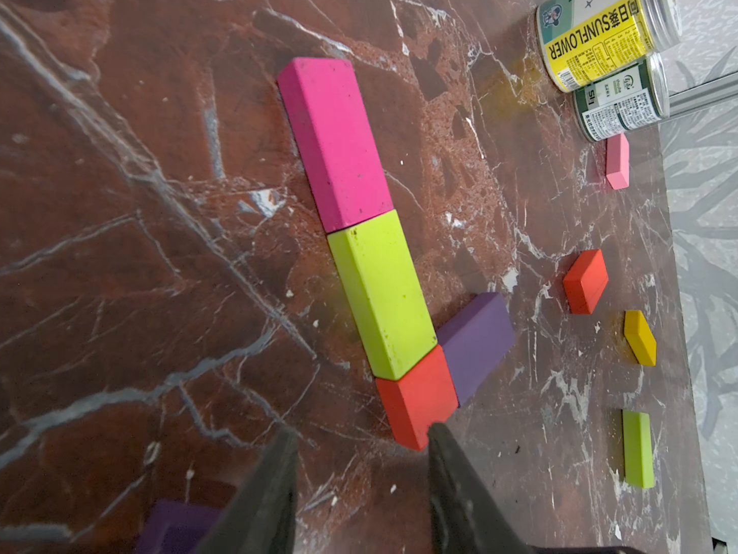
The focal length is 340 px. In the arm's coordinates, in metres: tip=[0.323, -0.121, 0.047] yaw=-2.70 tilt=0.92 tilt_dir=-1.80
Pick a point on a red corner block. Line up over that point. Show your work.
Red corner block: at (416, 393)
Spot straight below the gripper: (299, 416)
Gap right in the image ≈ 0.046 m
Gap up in the image ≈ 0.004 m
Image right, in the arm's axes = (cos(yaw), sin(yaw)) = (cos(-2.70), sin(-2.70)) = (-0.904, -0.427)
Image up, in the arm's axes = (-sin(yaw), cos(yaw)) = (0.427, -0.904)
Move = gap right * image right + gap up * image up = 0.046 * (-0.904, -0.427) + 0.004 * (0.427, -0.904) = (-0.040, -0.023) m
Goal = tip + move = (0.323, -0.121) + (-0.040, -0.023) = (0.283, -0.144) m
Length of the move = sqrt((-0.040)^2 + (-0.023)^2) = 0.046 m
Lined up before the move (within 0.02 m)? 0.046 >= 0.02, so no
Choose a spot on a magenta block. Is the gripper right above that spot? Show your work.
Magenta block: at (337, 141)
Spot straight below the gripper: (299, 416)
Gap right in the image ≈ 0.002 m
Gap up in the image ≈ 0.094 m
Image right, in the arm's axes = (cos(yaw), sin(yaw)) = (cos(-2.70), sin(-2.70)) = (-0.904, -0.427)
Image up, in the arm's axes = (-sin(yaw), cos(yaw)) = (0.427, -0.904)
Move = gap right * image right + gap up * image up = 0.002 * (-0.904, -0.427) + 0.094 * (0.427, -0.904) = (0.038, -0.086) m
Goal = tip + move = (0.323, -0.121) + (0.038, -0.086) = (0.361, -0.207) m
Length of the move = sqrt(0.038^2 + (-0.086)^2) = 0.094 m
Lined up (within 0.02 m)? 0.094 >= 0.02, so no
